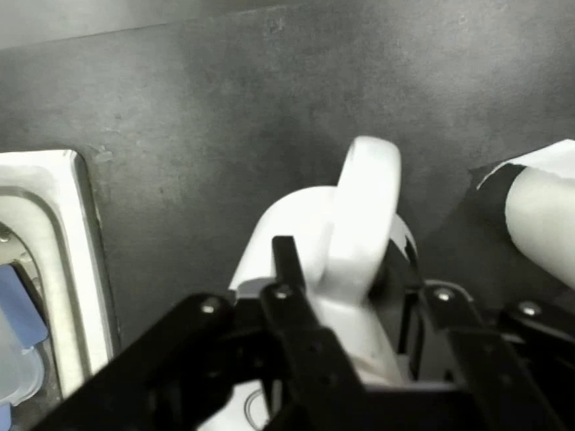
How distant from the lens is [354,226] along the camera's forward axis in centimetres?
16.6

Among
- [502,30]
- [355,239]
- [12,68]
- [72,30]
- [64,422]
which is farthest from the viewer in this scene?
[72,30]

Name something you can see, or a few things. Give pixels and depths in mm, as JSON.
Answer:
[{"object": "steel sink", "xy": [78, 279], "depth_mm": 284}]

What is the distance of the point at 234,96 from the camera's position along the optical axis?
0.862 ft

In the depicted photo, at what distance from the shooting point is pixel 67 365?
11.66 inches

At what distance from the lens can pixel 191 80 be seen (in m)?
0.263

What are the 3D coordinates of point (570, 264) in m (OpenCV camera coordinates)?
(0.111, 0.019, 0.201)

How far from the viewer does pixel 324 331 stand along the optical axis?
0.103 m

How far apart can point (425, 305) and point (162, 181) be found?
0.188m

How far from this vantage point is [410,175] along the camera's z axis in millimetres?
263

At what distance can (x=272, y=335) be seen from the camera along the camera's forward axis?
10.6 cm

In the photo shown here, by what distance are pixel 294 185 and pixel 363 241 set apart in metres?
0.110

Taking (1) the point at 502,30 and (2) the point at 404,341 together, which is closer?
(2) the point at 404,341

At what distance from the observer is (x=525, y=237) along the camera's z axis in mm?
239

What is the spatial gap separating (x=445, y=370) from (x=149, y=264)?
0.698ft

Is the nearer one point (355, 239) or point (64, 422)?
point (64, 422)

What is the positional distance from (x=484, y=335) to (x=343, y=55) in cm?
18.5

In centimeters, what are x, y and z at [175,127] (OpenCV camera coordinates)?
(-6.3, -5.0, 26.8)
